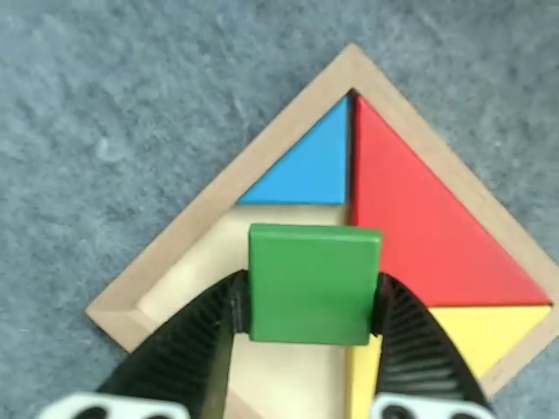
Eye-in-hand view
**how far is the spot at pixel column 285, row 37 from the spot at pixel column 294, row 88 in real life**
1.6 cm.

**From where this photo was taken, how far away is the tray @ column 223, row 188?**
12.4 cm.

**i need the depth for the green square @ column 313, row 281**
10.8 cm.

**In this picture, how far from the camera is the spot at pixel column 285, row 37?**
12.8 cm.

**How far into the scene is the spot at pixel column 413, row 65, counting from the camera?**
13.1 cm.

**The spot at pixel column 187, row 78: less than 7 cm from camera? (yes/no)**
No.

**What is the distance between the camera and the spot at pixel column 362, row 132?**
12.4 cm.

